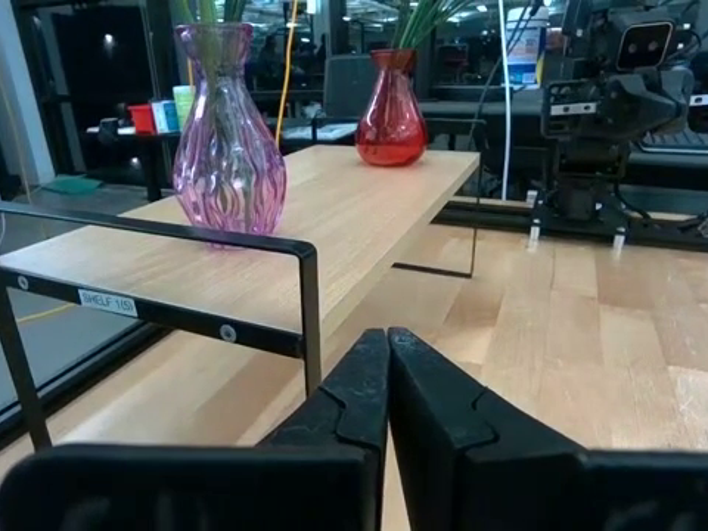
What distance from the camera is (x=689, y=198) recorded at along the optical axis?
2.934 ft

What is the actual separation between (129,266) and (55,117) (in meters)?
4.57

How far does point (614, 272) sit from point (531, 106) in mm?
559

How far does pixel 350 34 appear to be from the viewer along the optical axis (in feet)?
11.18

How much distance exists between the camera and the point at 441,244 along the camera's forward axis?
692mm

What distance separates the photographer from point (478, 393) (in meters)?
0.07

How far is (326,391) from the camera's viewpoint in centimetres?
7.4

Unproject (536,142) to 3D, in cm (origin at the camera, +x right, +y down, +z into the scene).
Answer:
(38.4, -26.1, 103.2)

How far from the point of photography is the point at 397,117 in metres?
0.45

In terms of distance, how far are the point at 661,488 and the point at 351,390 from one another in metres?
0.04

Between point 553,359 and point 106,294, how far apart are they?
36.4cm

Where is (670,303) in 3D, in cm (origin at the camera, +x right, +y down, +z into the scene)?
(33.4, 4.0, 52.0)

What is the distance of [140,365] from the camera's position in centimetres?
41.6

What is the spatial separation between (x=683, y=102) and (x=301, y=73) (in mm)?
3543

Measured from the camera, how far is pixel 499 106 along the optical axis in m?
1.04

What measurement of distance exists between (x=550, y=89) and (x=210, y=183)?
1.369 feet

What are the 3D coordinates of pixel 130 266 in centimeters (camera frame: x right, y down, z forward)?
(-11.5, 0.0, 23.9)

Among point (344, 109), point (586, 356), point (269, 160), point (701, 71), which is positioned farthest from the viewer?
point (344, 109)

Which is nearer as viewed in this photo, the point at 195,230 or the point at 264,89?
the point at 195,230

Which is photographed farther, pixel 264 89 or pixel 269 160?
pixel 264 89

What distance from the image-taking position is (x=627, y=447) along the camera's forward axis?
1.083ft

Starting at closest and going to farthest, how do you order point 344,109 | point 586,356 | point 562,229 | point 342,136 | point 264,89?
1. point 586,356
2. point 562,229
3. point 342,136
4. point 344,109
5. point 264,89
